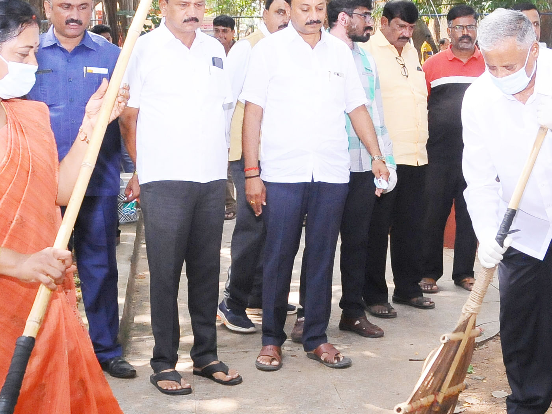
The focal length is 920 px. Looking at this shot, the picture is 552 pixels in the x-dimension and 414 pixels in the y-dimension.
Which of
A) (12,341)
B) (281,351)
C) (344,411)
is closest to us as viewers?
(12,341)

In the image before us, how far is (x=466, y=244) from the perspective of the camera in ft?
21.6

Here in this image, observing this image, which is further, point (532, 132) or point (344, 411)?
point (344, 411)

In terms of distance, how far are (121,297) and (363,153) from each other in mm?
2002

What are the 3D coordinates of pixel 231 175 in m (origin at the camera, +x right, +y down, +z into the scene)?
(-0.33, -0.24, 6.97)

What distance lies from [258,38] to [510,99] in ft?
9.93

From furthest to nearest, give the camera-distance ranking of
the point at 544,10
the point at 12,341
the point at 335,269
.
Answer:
the point at 544,10 > the point at 335,269 > the point at 12,341

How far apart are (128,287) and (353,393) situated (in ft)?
8.43

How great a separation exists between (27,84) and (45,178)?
0.30 meters

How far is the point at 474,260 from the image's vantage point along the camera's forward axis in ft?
23.3

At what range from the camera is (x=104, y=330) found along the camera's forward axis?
5079 mm

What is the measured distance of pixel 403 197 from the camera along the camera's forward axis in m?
6.20

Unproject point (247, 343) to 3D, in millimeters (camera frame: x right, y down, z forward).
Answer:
(-169, 826, 5585)

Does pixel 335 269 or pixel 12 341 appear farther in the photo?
pixel 335 269

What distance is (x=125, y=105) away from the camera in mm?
4089

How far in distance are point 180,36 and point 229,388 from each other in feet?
5.94

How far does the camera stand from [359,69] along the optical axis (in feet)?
18.3

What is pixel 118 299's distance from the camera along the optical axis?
6.07m

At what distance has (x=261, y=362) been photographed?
5038 mm

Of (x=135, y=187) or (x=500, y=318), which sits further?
(x=135, y=187)

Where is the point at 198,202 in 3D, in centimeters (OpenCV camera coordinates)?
(-39, -2, 474)

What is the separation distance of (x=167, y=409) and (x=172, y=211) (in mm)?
972

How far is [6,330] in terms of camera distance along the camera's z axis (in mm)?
2932
